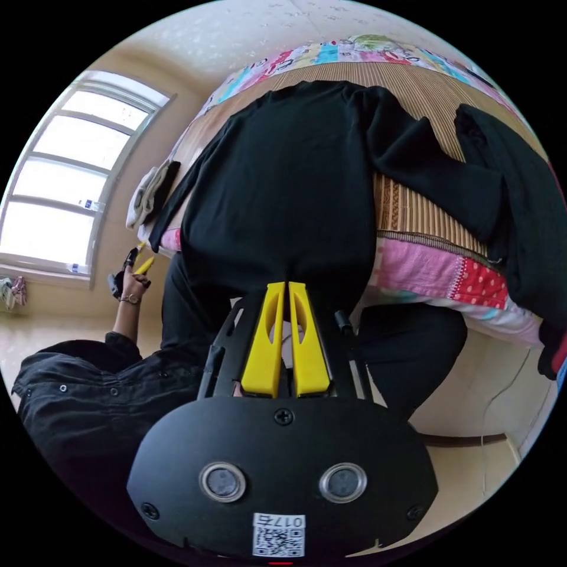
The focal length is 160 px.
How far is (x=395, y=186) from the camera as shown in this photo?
0.130 metres

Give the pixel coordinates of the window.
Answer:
[65,195]

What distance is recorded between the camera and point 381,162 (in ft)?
0.430

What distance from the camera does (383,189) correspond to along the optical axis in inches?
5.44

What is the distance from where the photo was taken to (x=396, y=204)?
133 millimetres

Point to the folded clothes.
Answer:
(150,191)

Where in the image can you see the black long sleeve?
(283, 195)

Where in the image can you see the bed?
(425, 212)
